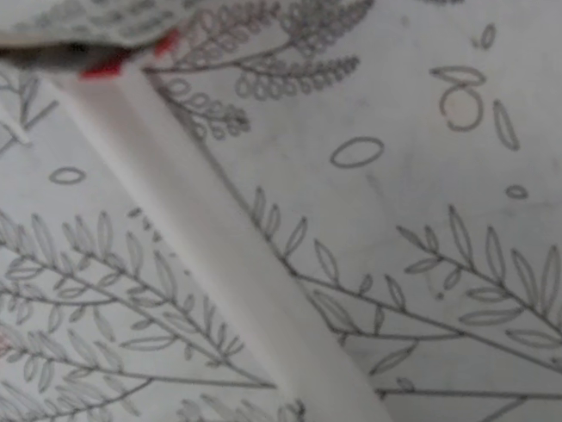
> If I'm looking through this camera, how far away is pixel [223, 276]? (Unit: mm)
I'd say 94 millimetres.
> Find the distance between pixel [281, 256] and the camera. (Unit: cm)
Close to 9.1 centimetres.
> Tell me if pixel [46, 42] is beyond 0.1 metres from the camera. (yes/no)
No
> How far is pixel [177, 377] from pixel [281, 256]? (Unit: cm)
I'd say 2.7 centimetres.
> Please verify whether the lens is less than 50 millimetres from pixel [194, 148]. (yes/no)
No
